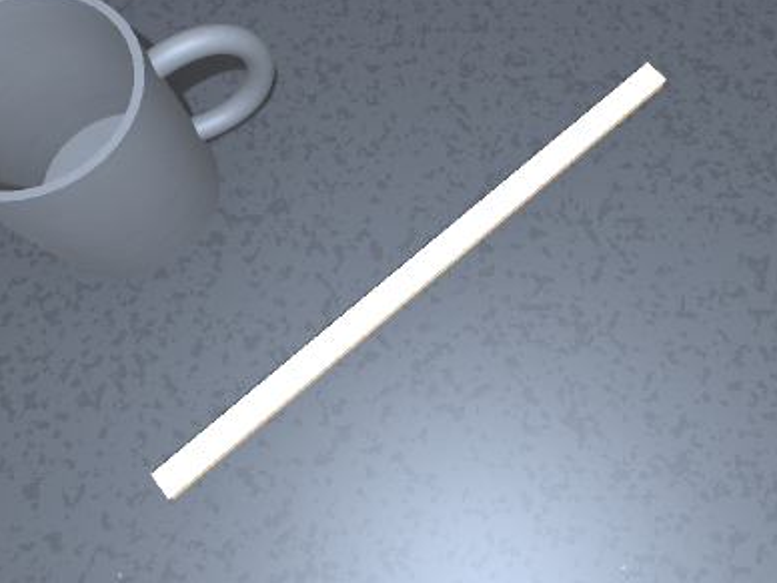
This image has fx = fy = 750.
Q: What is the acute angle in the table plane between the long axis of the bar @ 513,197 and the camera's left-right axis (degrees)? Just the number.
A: 40
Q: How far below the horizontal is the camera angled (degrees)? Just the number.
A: 76
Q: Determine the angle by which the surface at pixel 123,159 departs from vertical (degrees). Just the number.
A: 0
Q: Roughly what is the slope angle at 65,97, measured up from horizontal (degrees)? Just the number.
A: 90
